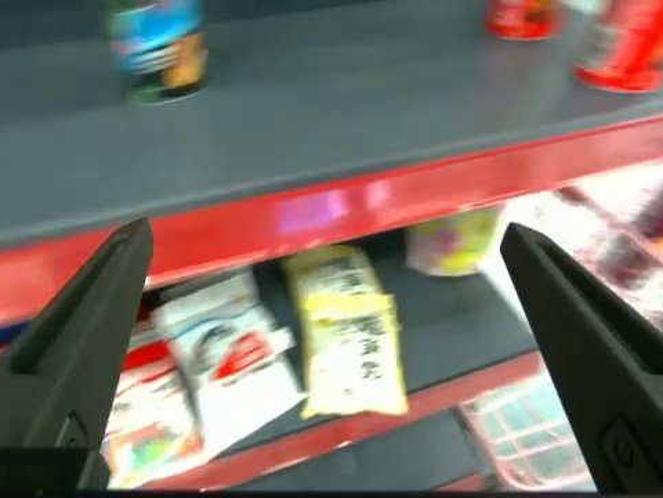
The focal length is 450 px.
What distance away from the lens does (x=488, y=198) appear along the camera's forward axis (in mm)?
349

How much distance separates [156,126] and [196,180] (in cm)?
8.3

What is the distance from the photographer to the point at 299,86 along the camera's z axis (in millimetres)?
388

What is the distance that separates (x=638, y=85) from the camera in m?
0.395

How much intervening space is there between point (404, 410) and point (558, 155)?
0.387 m

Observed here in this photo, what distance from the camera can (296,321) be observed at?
707mm

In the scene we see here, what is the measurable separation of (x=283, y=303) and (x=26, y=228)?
1.640 ft

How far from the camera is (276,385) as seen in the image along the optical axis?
613 mm

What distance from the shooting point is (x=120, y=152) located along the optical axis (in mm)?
312

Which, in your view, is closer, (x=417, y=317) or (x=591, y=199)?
(x=591, y=199)

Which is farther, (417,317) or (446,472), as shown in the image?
(446,472)

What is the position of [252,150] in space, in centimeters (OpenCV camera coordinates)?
(-5.6, -6.9, 31.7)

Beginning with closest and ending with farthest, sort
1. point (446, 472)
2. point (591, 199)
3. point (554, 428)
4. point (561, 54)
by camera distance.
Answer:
point (561, 54) → point (591, 199) → point (446, 472) → point (554, 428)

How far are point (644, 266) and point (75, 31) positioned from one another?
0.751 m

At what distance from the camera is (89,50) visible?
0.439 m

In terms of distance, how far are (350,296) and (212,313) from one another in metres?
0.219

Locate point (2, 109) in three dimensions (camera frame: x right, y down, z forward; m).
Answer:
(-0.273, -0.116, 0.356)

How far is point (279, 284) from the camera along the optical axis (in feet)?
2.492

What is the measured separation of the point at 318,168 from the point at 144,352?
44.6 centimetres

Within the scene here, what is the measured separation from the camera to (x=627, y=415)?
0.280 ft

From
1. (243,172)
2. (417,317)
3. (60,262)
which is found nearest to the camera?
(60,262)

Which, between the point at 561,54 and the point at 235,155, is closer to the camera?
the point at 235,155

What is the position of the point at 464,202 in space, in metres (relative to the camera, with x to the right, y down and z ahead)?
(0.098, -0.034, 0.343)
